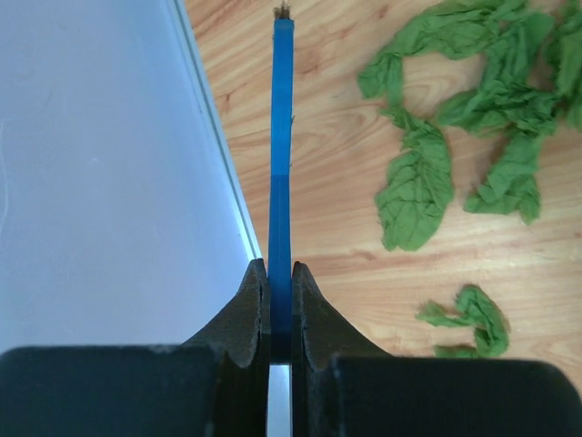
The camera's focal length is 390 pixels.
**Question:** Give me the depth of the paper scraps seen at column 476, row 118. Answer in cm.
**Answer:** Approx. 26.2 centimetres.

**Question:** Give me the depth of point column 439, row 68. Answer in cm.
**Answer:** Approx. 27.8 centimetres.

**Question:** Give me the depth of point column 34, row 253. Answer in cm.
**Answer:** Approx. 28.5 centimetres.

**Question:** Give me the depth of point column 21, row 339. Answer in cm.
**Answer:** Approx. 26.9 centimetres.

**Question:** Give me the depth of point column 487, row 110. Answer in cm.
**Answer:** Approx. 26.4 centimetres.

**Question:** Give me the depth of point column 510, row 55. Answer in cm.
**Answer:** Approx. 24.6 centimetres.

